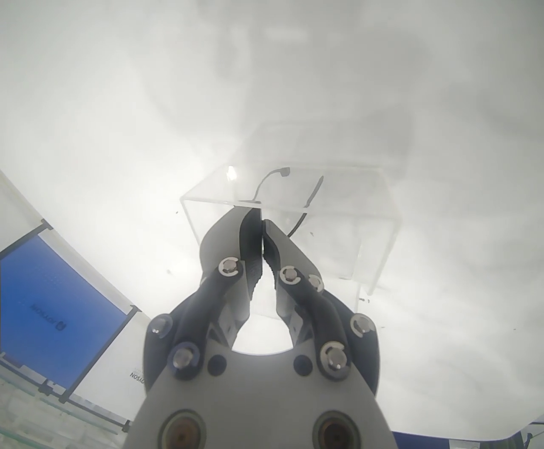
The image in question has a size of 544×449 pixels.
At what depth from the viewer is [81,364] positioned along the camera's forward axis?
2.093 metres

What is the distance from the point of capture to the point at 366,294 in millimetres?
161

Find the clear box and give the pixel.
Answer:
(383, 237)

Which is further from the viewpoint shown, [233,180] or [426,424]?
[426,424]

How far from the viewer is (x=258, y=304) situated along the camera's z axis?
22.8 cm

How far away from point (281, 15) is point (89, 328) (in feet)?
10.683

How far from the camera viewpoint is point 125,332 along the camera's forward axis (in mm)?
2583

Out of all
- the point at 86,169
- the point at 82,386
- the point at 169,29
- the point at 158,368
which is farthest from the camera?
the point at 82,386

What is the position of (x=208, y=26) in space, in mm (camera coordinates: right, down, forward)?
(-25, -90, 87)

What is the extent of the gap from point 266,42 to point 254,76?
0.046 feet

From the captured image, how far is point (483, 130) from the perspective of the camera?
0.252 ft

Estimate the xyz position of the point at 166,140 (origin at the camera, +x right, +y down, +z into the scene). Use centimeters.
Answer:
(-6.5, -5.5, 13.3)

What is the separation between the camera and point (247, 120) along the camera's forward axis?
0.108 meters

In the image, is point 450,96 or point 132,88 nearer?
point 450,96

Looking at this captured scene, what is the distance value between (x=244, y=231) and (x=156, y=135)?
0.094m

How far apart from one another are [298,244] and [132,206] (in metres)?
0.158

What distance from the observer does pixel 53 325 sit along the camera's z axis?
6.430ft

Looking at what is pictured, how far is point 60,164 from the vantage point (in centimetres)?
18.7
